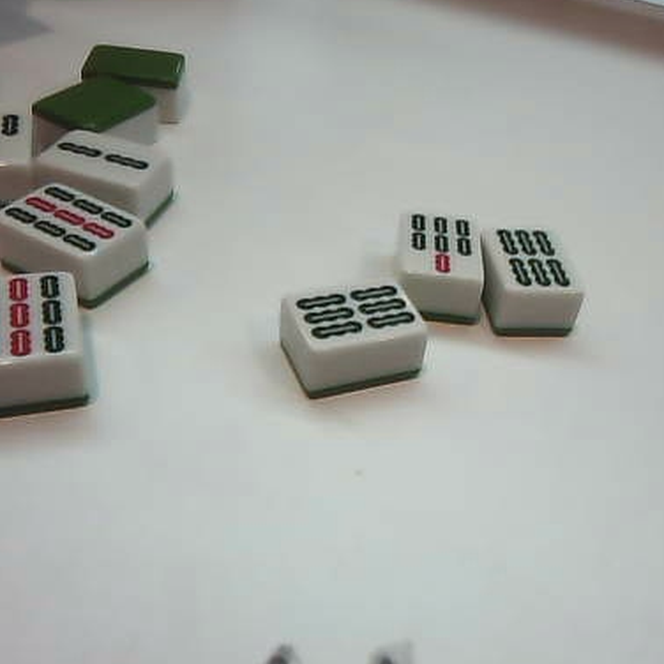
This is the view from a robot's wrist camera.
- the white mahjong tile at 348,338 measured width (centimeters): 4.9
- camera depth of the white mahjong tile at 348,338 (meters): 0.267
